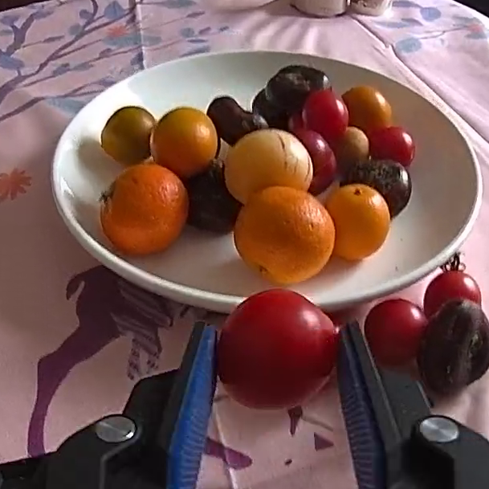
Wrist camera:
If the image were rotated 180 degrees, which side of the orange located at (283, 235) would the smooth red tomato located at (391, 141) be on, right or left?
Left
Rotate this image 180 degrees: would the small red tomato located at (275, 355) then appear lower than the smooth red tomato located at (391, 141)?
No
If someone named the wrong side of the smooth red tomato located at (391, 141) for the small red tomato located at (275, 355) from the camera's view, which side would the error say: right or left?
Right
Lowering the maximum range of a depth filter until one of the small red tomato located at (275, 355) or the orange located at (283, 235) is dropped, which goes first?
The orange
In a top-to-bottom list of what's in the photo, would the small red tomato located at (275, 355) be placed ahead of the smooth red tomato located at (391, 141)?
No
